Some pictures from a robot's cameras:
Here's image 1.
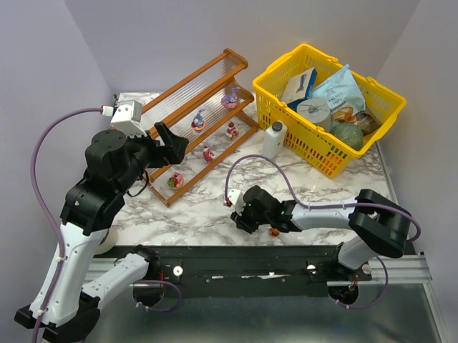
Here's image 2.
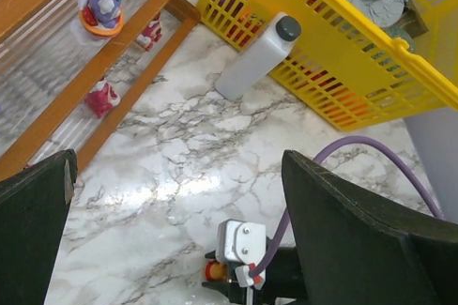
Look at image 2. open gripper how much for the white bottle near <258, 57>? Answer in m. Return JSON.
{"answer_m": 0.048}
